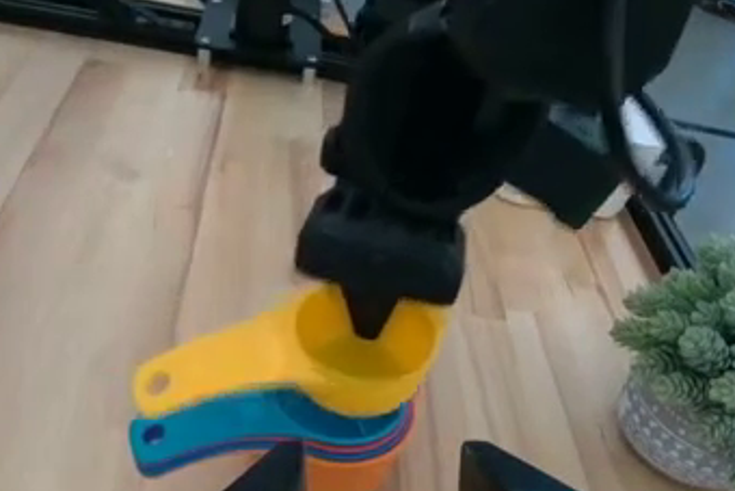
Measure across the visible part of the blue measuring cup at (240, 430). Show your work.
True size ≈ 13.3 cm
Edges: (130, 439), (410, 418)
Size in pixels = sqrt((410 - 130)^2 + (439 - 418)^2) = 281 px
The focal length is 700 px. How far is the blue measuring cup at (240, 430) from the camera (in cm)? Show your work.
Distance from the camera = focal length * true size / size in pixels = 700 * 13.3 / 281 = 33.1 cm
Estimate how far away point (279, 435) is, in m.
0.321
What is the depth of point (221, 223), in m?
0.532
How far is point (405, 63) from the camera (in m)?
0.228
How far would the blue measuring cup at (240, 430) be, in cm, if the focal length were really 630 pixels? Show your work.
Distance from the camera = focal length * true size / size in pixels = 630 * 13.3 / 281 = 29.8 cm
